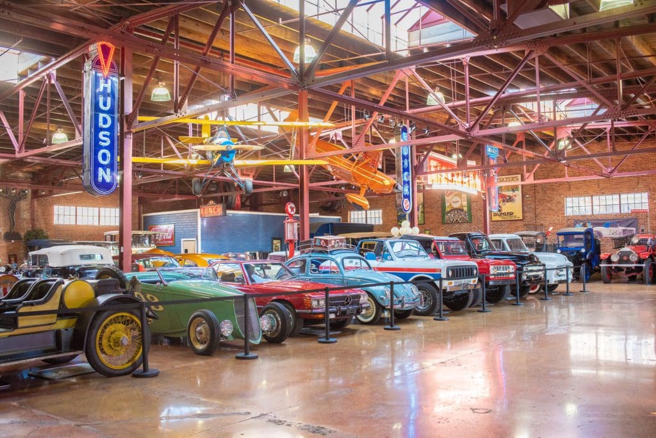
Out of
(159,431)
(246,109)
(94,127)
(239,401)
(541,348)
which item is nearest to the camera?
(159,431)

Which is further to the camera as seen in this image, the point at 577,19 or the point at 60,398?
the point at 577,19

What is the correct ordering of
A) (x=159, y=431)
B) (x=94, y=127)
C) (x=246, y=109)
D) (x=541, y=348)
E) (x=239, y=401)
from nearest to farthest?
(x=159, y=431) < (x=239, y=401) < (x=541, y=348) < (x=94, y=127) < (x=246, y=109)

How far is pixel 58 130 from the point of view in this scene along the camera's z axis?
66.6ft

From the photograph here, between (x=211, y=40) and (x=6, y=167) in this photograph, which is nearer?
(x=211, y=40)

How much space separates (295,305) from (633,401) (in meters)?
5.46

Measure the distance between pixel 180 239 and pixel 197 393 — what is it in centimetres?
2071

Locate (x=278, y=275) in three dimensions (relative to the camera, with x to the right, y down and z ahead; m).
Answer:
(-0.94, 1.08, 10.88)

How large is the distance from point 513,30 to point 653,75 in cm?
985

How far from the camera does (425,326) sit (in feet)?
36.9

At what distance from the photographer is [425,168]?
24.2 m

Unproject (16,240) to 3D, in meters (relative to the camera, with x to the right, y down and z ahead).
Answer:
(-16.97, 1.17, 31.06)

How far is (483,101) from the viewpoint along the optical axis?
20547mm

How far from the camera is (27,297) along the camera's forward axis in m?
7.05

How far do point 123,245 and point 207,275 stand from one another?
9.83ft

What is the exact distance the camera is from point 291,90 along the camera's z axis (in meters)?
12.1

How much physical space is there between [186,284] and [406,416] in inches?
193

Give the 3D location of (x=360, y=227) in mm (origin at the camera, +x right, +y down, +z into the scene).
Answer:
(1763, 471, 31016)

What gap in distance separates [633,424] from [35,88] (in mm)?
19816

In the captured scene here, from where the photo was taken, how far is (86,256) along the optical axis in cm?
1725

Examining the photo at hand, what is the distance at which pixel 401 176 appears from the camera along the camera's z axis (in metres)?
22.1

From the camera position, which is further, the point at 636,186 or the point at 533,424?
the point at 636,186

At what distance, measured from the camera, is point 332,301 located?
32.4 ft
